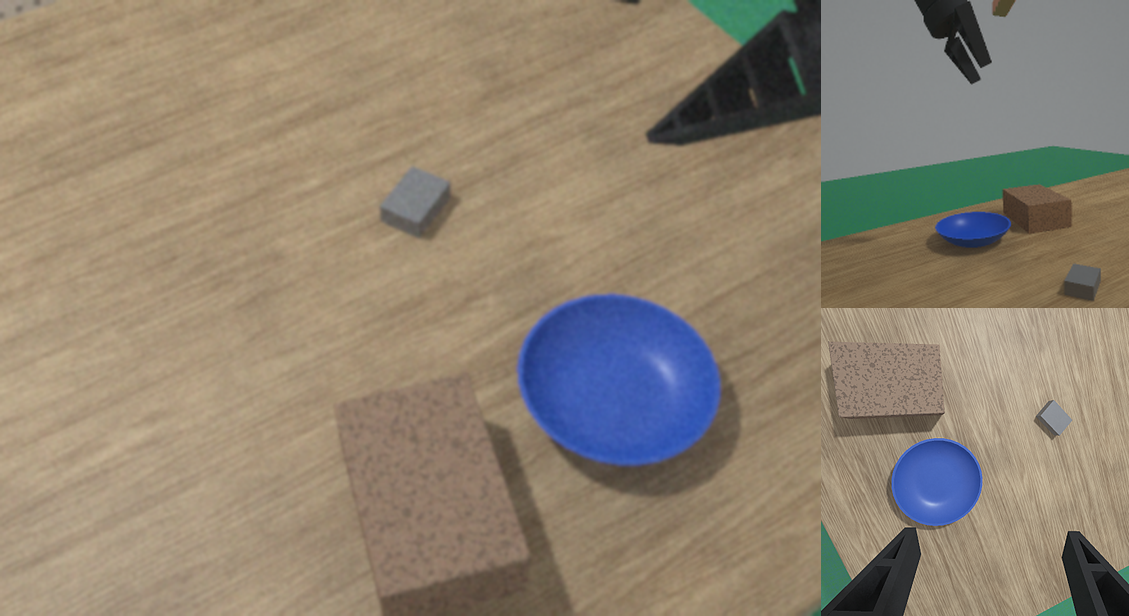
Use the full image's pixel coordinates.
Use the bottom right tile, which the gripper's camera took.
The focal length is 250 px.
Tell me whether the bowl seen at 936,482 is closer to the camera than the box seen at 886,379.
No
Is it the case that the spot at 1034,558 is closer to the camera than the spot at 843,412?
No
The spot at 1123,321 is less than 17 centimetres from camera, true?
No
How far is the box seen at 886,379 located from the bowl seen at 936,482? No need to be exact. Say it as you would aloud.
Fifteen centimetres
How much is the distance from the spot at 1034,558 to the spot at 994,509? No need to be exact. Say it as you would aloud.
Eleven centimetres
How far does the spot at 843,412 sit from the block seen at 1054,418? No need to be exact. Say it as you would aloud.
Twenty-seven centimetres
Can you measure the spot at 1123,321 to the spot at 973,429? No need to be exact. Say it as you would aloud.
Thirty centimetres
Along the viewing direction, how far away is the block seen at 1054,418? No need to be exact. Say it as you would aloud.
Thirty-six centimetres
